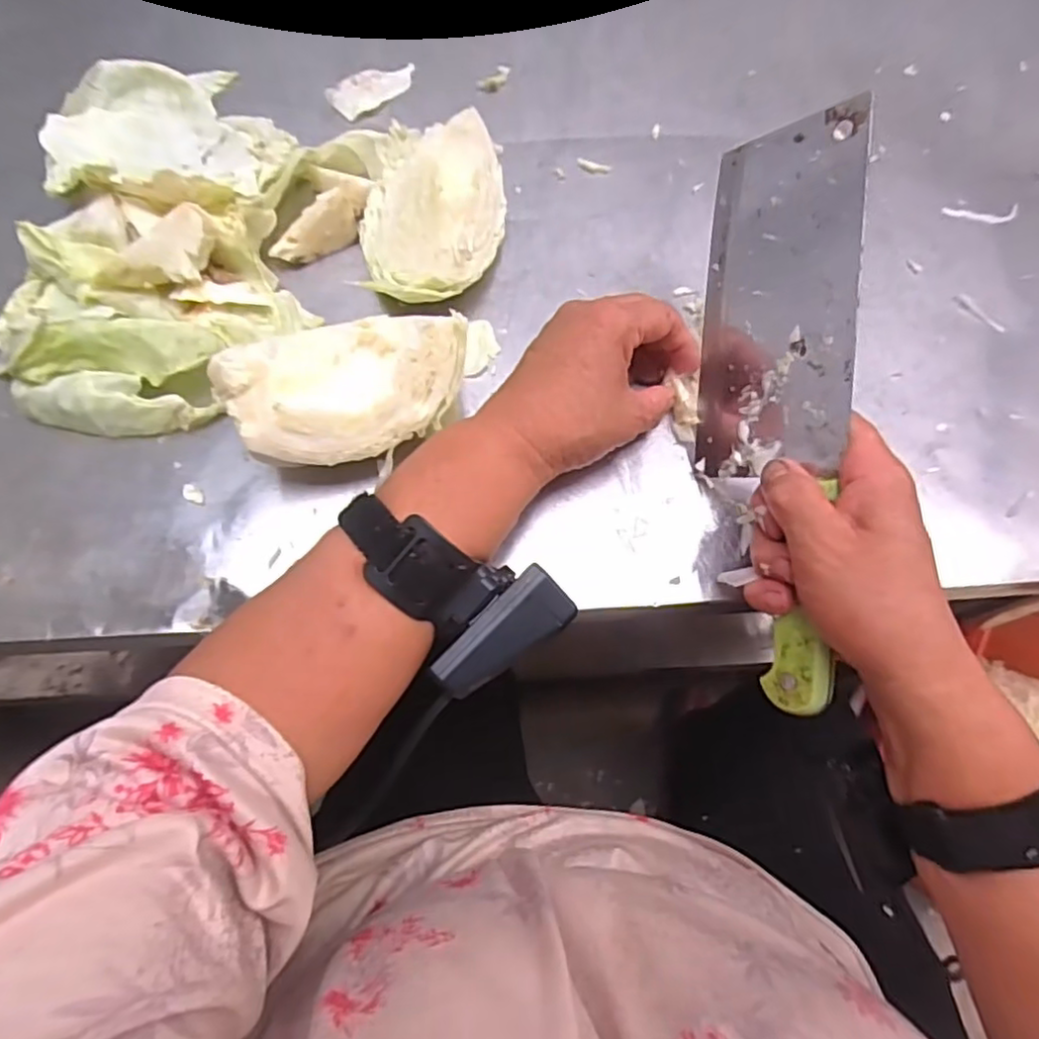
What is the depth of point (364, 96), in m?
0.503
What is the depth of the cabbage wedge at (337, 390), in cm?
34.6
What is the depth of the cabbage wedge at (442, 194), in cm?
41.0
